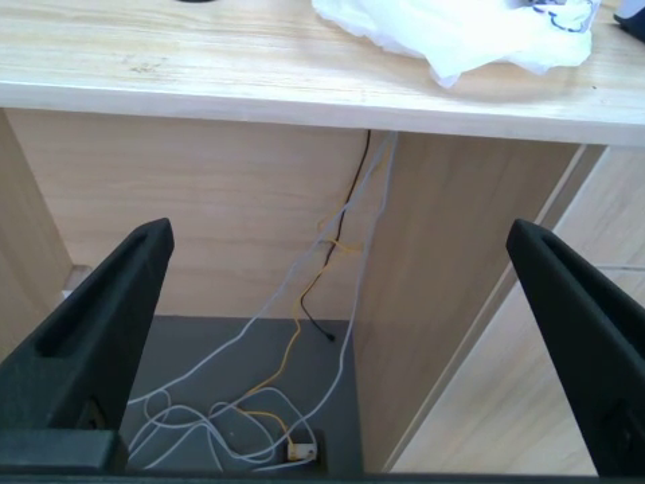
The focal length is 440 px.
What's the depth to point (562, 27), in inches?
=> About 14.2 in.
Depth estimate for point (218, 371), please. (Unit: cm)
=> About 112.3 cm.
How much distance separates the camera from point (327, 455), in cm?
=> About 103.2 cm.
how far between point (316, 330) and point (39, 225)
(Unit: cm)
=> About 71.7 cm.
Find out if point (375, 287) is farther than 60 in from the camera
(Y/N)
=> N.
